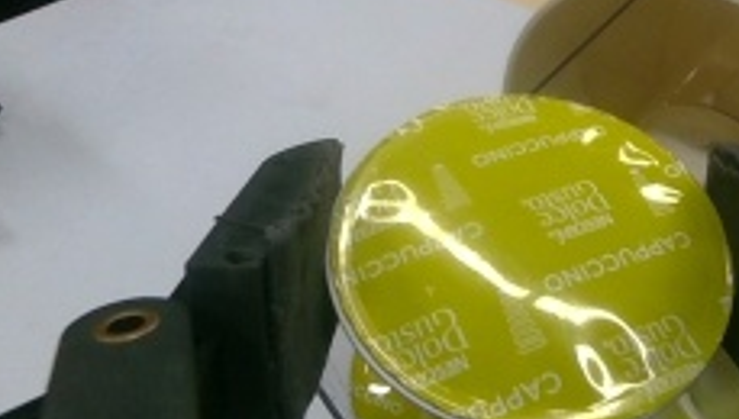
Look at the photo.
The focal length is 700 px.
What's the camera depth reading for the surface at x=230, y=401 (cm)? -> 7.5
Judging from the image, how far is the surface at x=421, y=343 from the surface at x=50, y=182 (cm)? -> 36.8
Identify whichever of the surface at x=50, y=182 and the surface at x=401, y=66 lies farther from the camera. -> surface at x=401, y=66
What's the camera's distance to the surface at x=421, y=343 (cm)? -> 7.5
